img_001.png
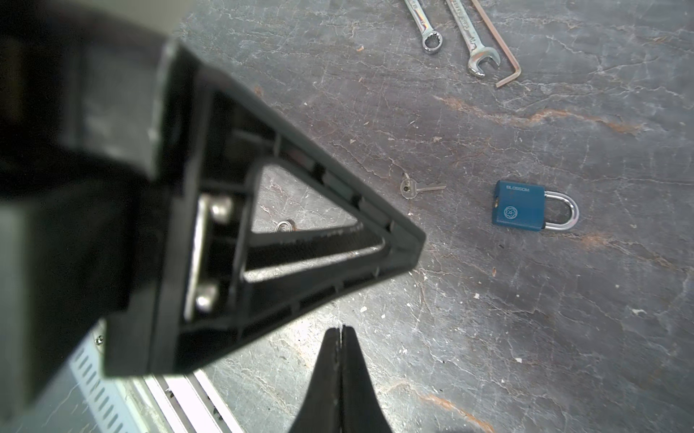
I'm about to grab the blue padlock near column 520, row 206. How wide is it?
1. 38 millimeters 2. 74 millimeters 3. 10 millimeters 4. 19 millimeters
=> 1. 38 millimeters
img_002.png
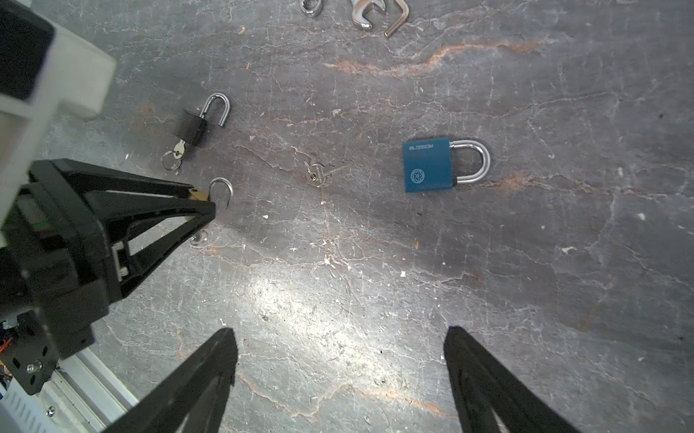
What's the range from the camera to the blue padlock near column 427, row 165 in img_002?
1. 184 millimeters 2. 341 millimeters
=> 1. 184 millimeters
